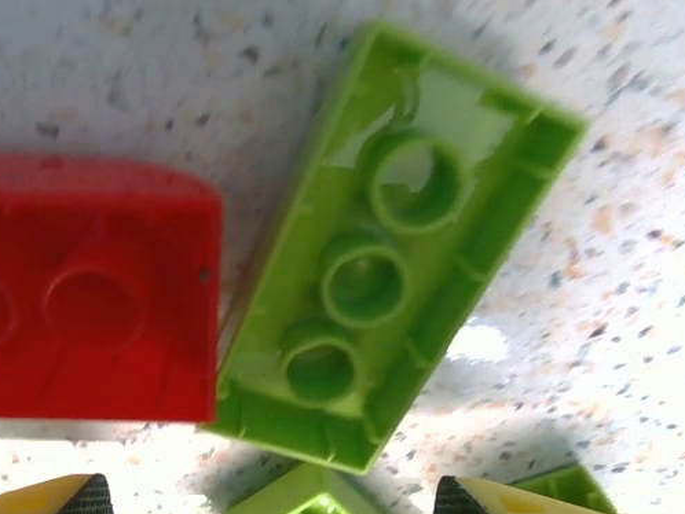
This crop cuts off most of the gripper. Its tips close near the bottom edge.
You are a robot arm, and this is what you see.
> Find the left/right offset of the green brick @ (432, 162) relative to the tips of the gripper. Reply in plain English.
Approximately 0.023 m right.
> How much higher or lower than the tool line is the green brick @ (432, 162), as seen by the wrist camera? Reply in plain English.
It's 0.056 m up.
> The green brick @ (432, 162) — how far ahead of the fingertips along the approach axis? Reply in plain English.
0.011 m in the pointing direction.
